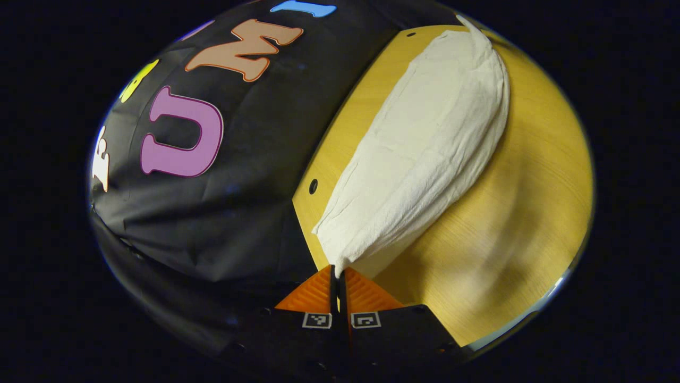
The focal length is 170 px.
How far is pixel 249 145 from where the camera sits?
456 mm

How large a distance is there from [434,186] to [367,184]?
19.5 cm

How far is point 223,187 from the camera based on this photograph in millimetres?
461

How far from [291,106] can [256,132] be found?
5.62 inches

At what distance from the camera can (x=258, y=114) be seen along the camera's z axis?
1.370 ft

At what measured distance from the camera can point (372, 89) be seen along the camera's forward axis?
1.373 ft

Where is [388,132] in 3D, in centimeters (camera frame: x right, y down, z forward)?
(9.8, -14.4, 31.2)

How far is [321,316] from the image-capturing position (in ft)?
0.208

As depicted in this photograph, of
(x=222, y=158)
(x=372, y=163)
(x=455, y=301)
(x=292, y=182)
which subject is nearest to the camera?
(x=455, y=301)

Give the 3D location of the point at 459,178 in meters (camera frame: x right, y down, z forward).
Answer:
(0.126, -0.020, 0.146)

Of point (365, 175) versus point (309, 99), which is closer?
point (365, 175)

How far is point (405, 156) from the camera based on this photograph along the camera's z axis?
26.7 centimetres

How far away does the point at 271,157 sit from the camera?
0.521 meters

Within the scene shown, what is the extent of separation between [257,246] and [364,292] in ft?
2.050

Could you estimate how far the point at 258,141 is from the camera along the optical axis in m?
0.466

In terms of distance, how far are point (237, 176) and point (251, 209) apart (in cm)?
14.7

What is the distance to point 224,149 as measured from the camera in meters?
0.416

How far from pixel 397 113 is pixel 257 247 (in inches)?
26.85

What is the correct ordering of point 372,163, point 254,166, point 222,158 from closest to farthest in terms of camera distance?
point 372,163 → point 222,158 → point 254,166

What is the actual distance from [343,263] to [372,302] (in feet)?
0.177

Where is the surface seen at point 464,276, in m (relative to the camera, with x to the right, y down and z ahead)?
(0.148, 0.110, 0.140)

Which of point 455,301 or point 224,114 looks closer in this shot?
point 455,301

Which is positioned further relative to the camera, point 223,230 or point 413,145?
point 223,230
